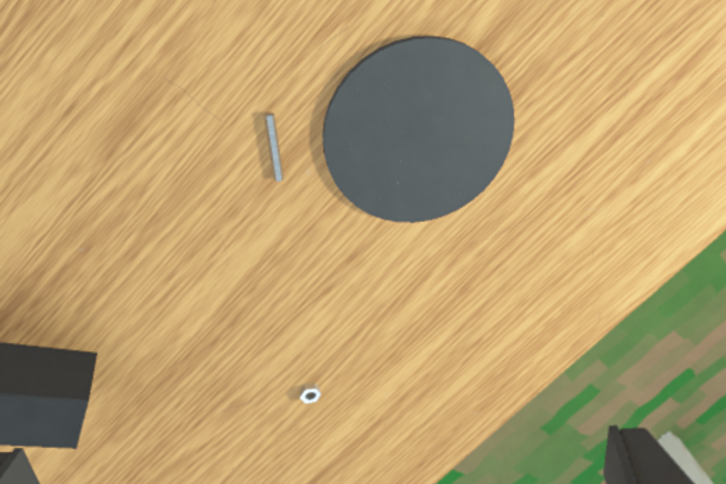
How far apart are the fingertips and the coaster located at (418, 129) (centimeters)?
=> 19.0 centimeters
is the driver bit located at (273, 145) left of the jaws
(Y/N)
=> Y
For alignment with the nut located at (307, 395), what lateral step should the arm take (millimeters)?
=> Left by 49 millimeters
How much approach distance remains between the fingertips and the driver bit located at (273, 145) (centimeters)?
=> 17.2 centimeters
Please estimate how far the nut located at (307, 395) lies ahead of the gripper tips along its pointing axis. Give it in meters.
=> 0.185 meters
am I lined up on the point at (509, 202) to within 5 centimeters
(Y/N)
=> N
